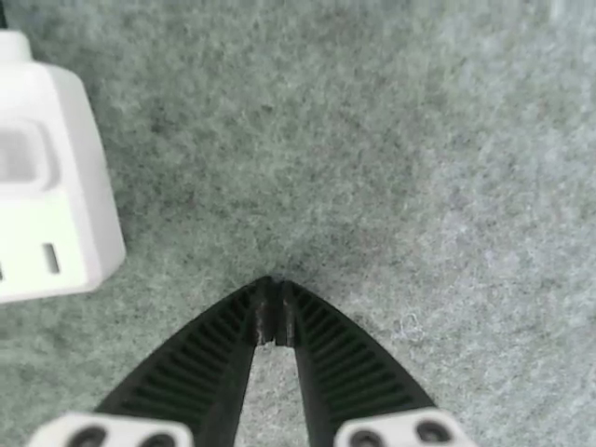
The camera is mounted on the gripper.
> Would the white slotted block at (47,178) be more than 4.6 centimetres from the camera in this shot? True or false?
true
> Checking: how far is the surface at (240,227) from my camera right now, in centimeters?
around 13.9 centimetres
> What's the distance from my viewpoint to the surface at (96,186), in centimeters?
around 11.6 centimetres
